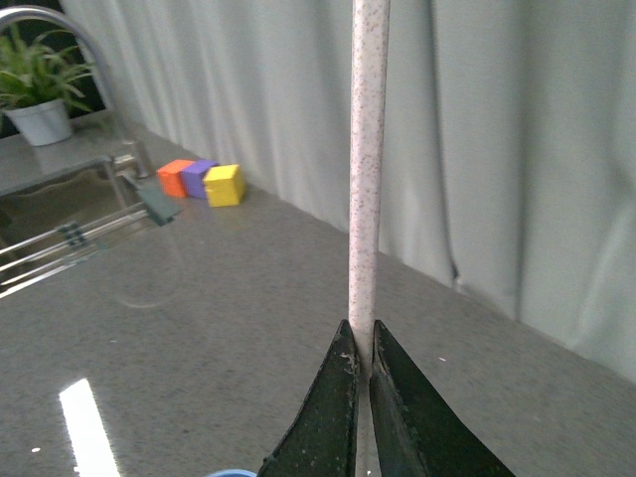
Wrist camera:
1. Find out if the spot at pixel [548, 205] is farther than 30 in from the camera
no
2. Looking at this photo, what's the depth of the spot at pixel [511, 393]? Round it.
38 cm
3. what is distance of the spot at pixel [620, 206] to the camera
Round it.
32 cm
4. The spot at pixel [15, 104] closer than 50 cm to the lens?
no
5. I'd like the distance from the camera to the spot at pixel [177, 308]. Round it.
55 cm
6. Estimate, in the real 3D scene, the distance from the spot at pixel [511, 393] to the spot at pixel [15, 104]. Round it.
140 cm
